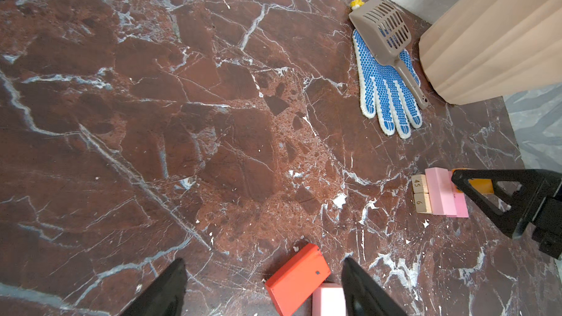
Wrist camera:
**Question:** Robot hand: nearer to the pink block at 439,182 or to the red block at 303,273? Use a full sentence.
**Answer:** Checking the pink block at 439,182 against the red block at 303,273, the one nearer my gripper is the red block.

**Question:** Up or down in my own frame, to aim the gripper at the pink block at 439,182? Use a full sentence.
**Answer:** For pointing at the pink block at 439,182, the required vertical shift in the gripper's frame is down.

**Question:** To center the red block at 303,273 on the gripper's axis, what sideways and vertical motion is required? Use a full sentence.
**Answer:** To center the red block at 303,273 on the tool axis, the gripper moves 1.5 inches to the right and 3.7 inches down.

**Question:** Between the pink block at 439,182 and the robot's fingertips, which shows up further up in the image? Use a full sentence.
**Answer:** In the image, the pink block at 439,182 appears further up.

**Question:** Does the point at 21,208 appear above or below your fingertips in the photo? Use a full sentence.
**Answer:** In the photo, the point at 21,208 is above the fingertips.

